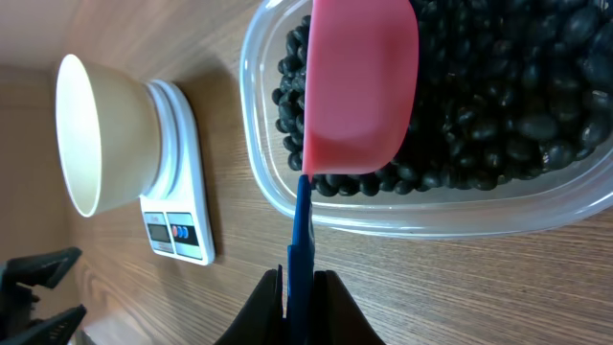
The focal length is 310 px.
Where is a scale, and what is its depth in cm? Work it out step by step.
Position in the image: (173, 201)
Endpoints: (155, 80), (182, 259)
Apparent span = √((182 − 155)² + (259 − 80)²) = 181 px
True span ≈ 21.4 cm
Depth = focal length × true span ÷ apparent span = 310 × 21.4 ÷ 181 = 36.7 cm
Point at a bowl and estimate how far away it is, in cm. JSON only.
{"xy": [541, 204], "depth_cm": 9.3}
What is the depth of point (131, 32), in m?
0.458
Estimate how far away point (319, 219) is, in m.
0.147
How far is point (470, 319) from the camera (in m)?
0.174
